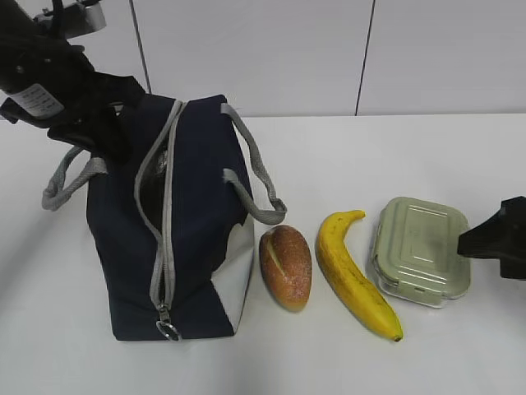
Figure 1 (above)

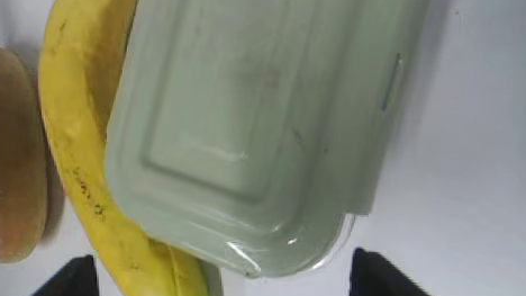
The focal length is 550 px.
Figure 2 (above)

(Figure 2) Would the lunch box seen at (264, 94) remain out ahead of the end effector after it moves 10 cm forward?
No
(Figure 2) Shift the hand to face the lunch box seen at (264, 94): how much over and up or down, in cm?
About 1.5 cm to the right and 2.3 cm up.
